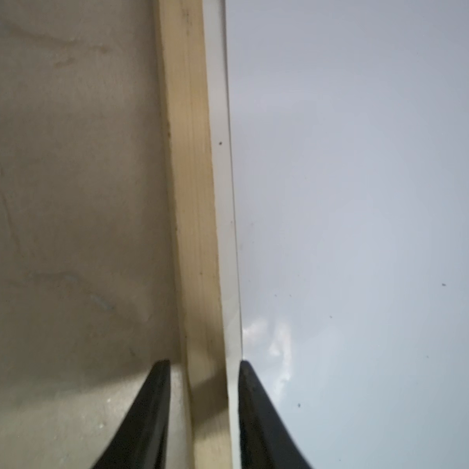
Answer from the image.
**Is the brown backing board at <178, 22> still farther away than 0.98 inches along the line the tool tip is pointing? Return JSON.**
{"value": true}

